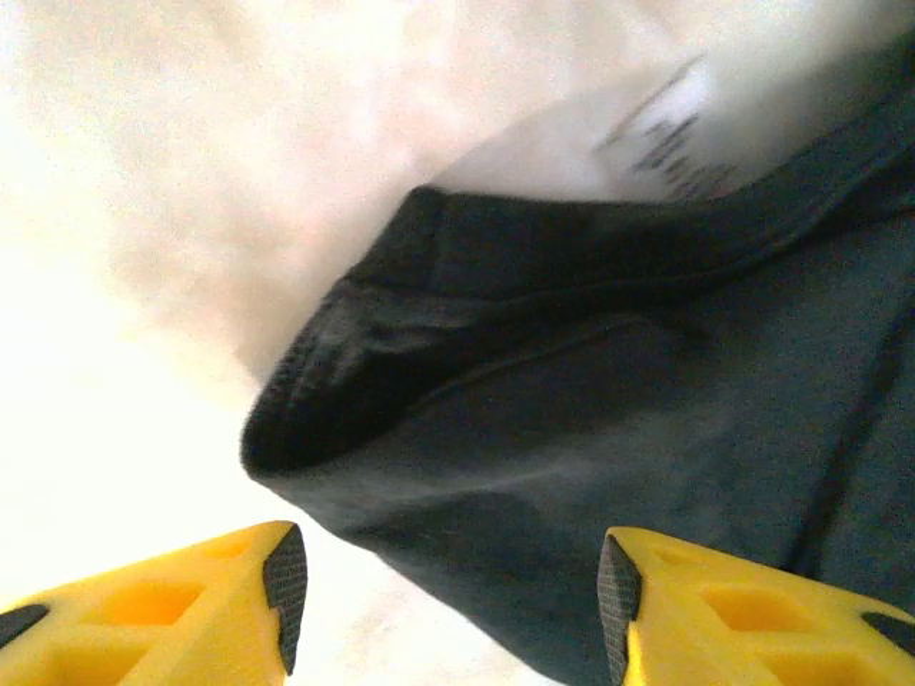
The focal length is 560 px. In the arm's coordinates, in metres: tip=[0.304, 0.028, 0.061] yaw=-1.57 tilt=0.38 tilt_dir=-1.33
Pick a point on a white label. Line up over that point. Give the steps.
White label: pixel (674, 127)
Spot straight below the gripper: (414, 483)
Gap right in the image ≈ 0.067 m
Gap up in the image ≈ 0.066 m
Image right, in the arm's axes = (cos(yaw), sin(yaw)) = (cos(-1.57), sin(-1.57)) = (0.001, -1.000)
Image up, in the arm's axes = (-sin(yaw), cos(yaw)) = (1.000, 0.001)
Move = gap right × image right + gap up × image up = 0.067 × (0.001, -1.000) + 0.066 × (1.000, 0.001) = (0.066, -0.067) m
New position = tip + move = (0.304, 0.028) + (0.066, -0.067) = (0.370, -0.039) m
Length of the move = √(0.066² + (-0.067)²) = 0.094 m
Lined up before the move (within 0.02 m)? 0.094 ≥ 0.02, so no
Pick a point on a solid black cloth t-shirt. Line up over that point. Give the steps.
Solid black cloth t-shirt: pixel (574, 430)
Spot straight below the gripper: (414, 483)
Gap right in the image ≈ 0.032 m
Gap up in the image ≈ 0.008 m
Image right, in the arm's axes = (cos(yaw), sin(yaw)) = (cos(-1.57), sin(-1.57)) = (0.001, -1.000)
Image up, in the arm's axes = (-sin(yaw), cos(yaw)) = (1.000, 0.001)
Move = gap right × image right + gap up × image up = 0.032 × (0.001, -1.000) + 0.008 × (1.000, 0.001) = (0.008, -0.032) m
New position = tip + move = (0.304, 0.028) + (0.008, -0.032) = (0.312, -0.004) m
Length of the move = √(0.008² + (-0.032)²) = 0.033 m
Lined up before the move (within 0.02 m)? 0.033 ≥ 0.02, so no
